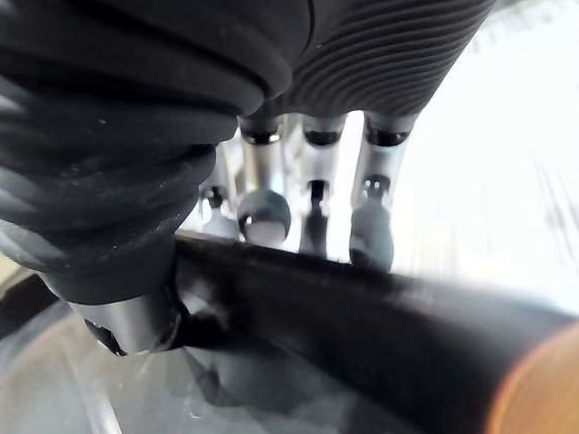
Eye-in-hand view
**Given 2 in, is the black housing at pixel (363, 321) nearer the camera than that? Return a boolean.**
false

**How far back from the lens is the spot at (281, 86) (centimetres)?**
~5.9 cm

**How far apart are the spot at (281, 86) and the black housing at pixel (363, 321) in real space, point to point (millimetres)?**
~68 mm

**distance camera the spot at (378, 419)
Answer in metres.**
~0.110 m

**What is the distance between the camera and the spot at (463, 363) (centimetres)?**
~7.3 cm

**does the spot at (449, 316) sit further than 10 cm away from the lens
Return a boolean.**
false

